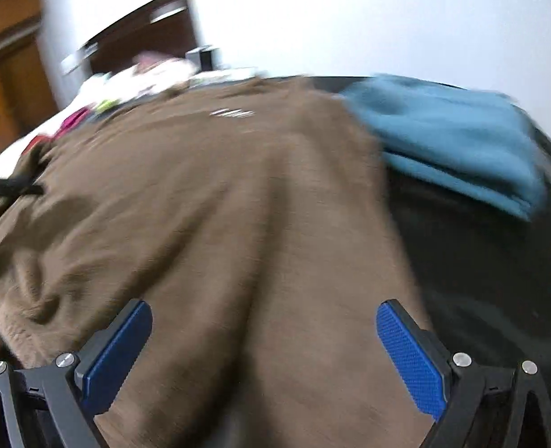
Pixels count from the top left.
what depth is the folded blue garment at (461, 140) at
20.7 centimetres.
Looking at this photo, what's the depth of pixel (217, 399)?
11.6 centimetres.
What's the camera depth reading for pixel (305, 217)?
18.1 centimetres.
camera to pixel (384, 197) distance pls
22.0 centimetres.
